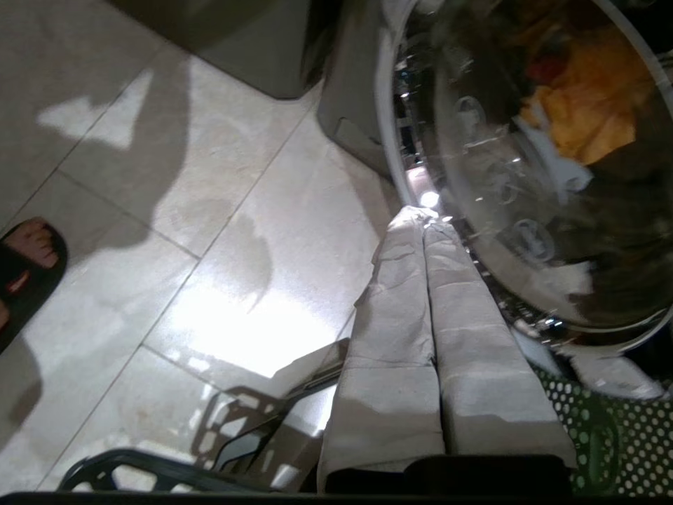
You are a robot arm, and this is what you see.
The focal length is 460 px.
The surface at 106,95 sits 119.2cm from the camera.
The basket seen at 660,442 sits 80.2cm from the camera.
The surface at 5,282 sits 99.1cm from the camera.
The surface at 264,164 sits 118.0cm from the camera.
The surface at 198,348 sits 108.5cm from the camera.
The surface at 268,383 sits 108.6cm from the camera.
